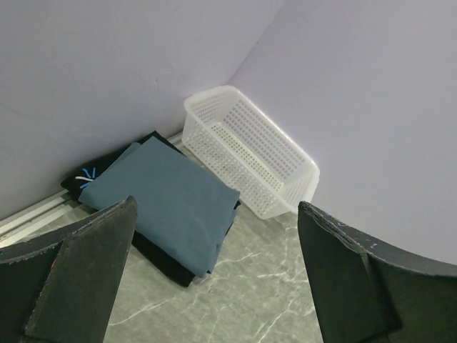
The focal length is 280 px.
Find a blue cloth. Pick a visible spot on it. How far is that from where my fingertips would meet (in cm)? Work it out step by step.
Where the fingertips would meet: pixel (216, 206), depth ≈ 14.9 cm
Blue cloth: pixel (186, 214), depth ≈ 47.1 cm
Forward = object depth − fingertip depth = 47.1 − 14.9 = 32.2 cm
Right of the fingertips ≈ -6.3 cm
Down from the fingertips ≈ 5.1 cm
Straight-line distance = √(forward² + right² + down²) = √(32.2² + (-6.3)² + 5.1²) = 33.2 cm
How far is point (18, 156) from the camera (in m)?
0.325
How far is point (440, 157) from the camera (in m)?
0.628
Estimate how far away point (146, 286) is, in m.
0.414
